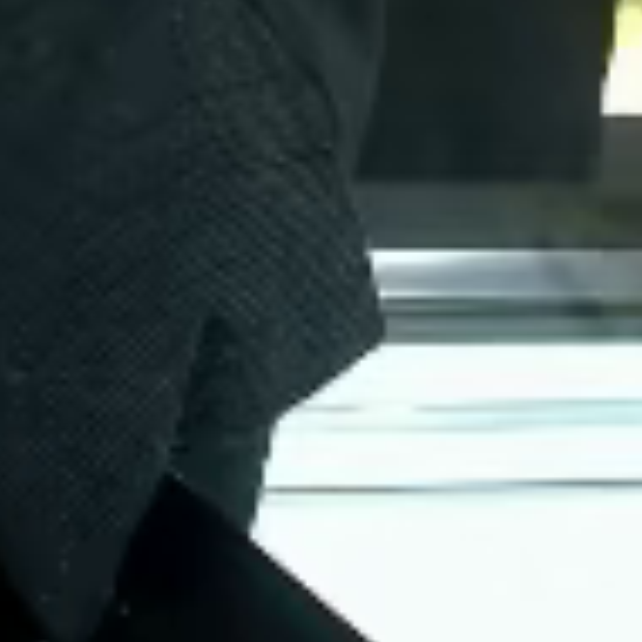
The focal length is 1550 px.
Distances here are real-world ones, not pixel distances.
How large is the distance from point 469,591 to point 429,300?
0.267 ft

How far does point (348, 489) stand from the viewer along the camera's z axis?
409mm

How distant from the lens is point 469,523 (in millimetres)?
420

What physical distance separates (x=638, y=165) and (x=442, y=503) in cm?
9.9

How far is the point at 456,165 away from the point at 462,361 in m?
0.052

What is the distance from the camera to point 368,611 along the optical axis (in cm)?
41.8

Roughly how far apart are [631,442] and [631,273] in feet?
0.151

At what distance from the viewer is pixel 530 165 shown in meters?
0.392

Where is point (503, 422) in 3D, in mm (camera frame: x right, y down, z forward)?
(46, 26, 415)

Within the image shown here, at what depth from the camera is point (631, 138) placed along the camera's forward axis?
401mm

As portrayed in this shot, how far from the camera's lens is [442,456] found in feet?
1.356

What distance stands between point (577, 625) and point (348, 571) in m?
0.066

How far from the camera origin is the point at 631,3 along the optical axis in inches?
15.39

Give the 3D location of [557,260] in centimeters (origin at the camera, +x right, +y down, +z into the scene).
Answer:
(5.9, -1.5, 40.6)

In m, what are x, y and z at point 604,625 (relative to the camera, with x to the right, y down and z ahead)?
(0.075, 0.082, 0.436)

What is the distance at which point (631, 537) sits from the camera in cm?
43.2

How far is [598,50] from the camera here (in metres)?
0.390

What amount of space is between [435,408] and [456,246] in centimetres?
4.3
